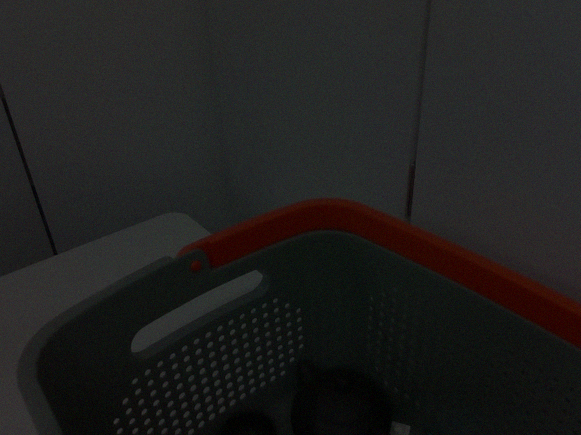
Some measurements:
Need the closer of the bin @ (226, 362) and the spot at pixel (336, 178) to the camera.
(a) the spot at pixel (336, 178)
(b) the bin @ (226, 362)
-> b
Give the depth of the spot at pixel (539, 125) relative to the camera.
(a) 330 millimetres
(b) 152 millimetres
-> a
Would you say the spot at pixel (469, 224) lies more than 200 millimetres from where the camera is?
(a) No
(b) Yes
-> b
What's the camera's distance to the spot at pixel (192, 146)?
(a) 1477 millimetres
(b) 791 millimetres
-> b
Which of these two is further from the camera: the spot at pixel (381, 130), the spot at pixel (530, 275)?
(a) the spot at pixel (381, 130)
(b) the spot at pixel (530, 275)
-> a
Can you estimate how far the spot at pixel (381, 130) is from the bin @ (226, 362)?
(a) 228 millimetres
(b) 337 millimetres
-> a
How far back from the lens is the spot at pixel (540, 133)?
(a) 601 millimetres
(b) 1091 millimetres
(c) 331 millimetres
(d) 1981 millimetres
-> c
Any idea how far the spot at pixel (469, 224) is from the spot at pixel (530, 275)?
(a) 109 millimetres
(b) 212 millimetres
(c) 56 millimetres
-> c
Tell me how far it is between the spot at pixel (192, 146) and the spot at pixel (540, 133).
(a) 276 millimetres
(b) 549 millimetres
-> b
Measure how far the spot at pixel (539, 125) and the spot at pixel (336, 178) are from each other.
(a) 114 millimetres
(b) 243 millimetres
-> b
